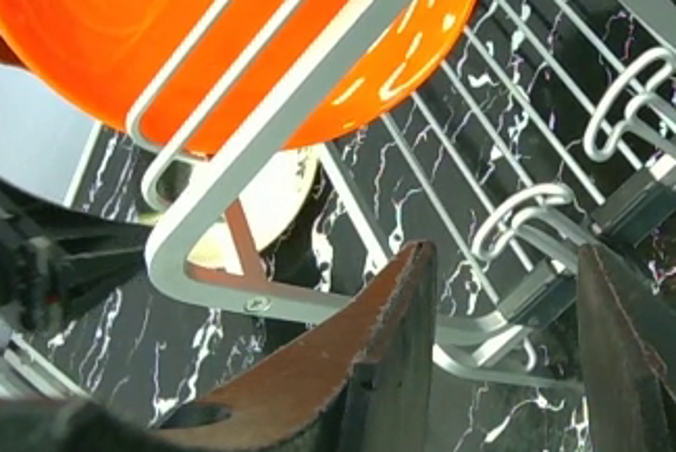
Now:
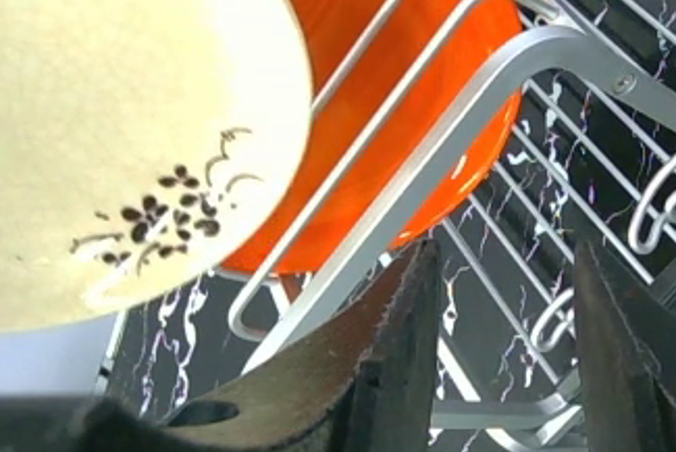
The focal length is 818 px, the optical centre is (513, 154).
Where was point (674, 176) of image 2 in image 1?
[639, 84]
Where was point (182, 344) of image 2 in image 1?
hidden
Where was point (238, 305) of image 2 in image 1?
[151, 175]
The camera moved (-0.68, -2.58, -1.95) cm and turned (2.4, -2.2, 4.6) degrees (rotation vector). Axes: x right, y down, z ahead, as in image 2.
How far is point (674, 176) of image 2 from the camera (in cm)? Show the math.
In image 1: (639, 84)
Lens distortion: small
Corrected for the turn = (639, 84) rotated by (-2.4, 2.2, -4.6) degrees = (666, 107)
Disparity in y = 107 − 176 = -69 px
Pixels from centre = 107 − 154 = -47 px
Depth = (focal length × move down − pixels from centre × move ahead) ÷ disparity = (818 × (-2.58) − (-47) × (-1.95)) ÷ (-69) = (-2110.44 − 91.65) ÷ (-69) = -2202.09 ÷ (-69) = 31.9 cm
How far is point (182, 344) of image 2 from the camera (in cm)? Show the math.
In image 1: hidden, so can't triangulate
Depth ≈ 67.9 cm
